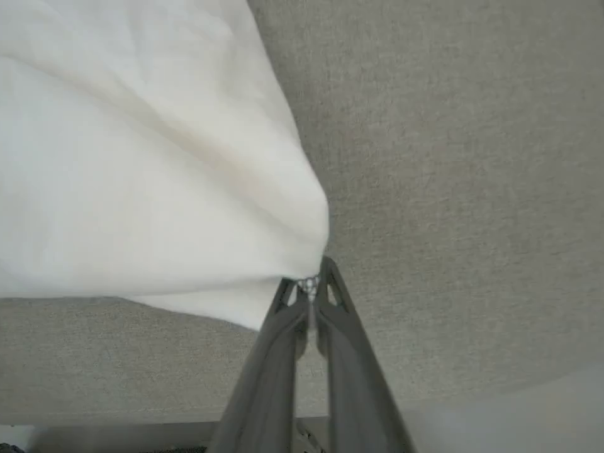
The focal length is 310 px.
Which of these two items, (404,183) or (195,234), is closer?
(195,234)

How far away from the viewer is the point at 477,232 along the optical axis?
0.181m

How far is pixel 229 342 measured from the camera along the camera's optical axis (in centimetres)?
17.9

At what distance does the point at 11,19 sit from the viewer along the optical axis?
0.559 feet

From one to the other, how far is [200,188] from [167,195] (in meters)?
0.016

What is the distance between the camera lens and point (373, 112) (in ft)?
0.602

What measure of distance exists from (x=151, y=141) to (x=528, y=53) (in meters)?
0.225

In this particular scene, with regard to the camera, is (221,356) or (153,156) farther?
(221,356)

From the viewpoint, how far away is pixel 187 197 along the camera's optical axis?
0.145 metres

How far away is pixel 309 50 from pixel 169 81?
0.287 ft

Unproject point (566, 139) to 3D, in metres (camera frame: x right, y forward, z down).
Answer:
(0.160, 0.177, -0.053)

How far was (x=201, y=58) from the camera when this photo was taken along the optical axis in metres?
0.158

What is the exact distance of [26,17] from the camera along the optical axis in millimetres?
169

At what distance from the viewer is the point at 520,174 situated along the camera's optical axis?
0.179 meters

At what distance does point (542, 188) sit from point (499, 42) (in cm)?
9.5

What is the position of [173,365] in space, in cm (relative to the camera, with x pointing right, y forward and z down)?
(-7.4, 18.3, 8.1)

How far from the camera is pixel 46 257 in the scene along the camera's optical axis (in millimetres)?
155

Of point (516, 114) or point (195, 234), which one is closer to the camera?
point (195, 234)

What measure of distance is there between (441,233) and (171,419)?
193mm

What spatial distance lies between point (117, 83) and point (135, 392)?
0.574ft

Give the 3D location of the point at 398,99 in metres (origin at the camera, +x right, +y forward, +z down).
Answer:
(0.058, 0.183, -0.076)
